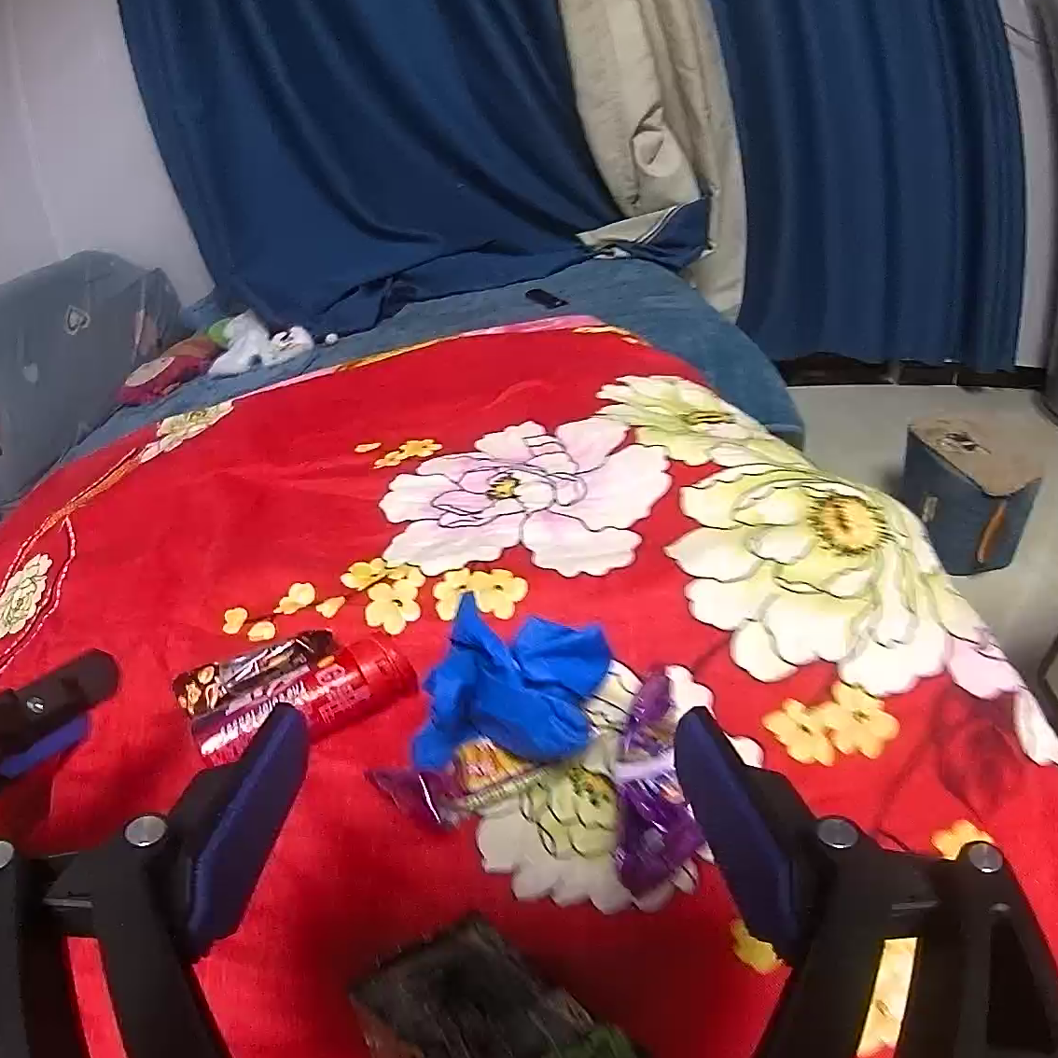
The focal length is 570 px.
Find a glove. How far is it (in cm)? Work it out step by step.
Location: (516, 692)
Edge pixels: (425, 678), (587, 717)
Apparent size = √((587 − 425)² + (717 − 678)²) = 167 px
Physical size ≈ 5.2 cm
Depth = focal length × physical size / apparent size = 570 × 5.2 / 167 = 17.7 cm
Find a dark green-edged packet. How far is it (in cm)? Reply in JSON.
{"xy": [497, 1037], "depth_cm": 11.1}
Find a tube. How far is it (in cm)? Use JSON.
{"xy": [357, 683], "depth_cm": 22.1}
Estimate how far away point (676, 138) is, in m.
1.10
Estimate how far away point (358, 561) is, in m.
0.31
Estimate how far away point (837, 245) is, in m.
1.26
